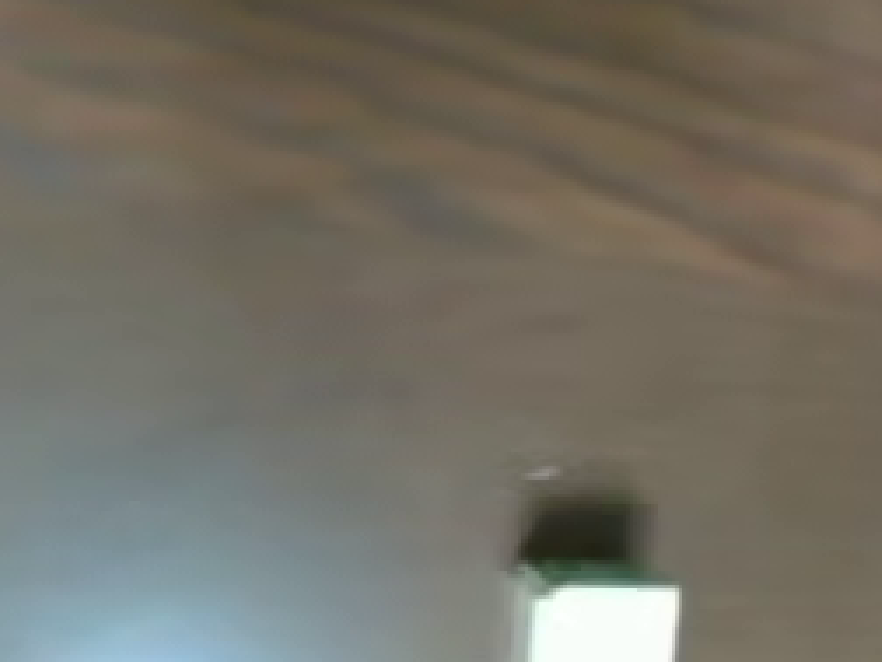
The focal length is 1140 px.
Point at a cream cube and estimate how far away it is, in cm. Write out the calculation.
Position in the image: (596, 614)
Edges: (520, 648), (674, 653)
Span in the image = sqrt((674 - 520)**2 + (653 - 648)**2) = 154 px
Physical span ~ 3.4 cm
Distance from the camera = focal length * physical span / span in the image = 1140 * 3.4 / 154 = 25.2 cm
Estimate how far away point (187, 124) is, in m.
0.24
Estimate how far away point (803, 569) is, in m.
0.29
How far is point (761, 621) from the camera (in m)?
0.29
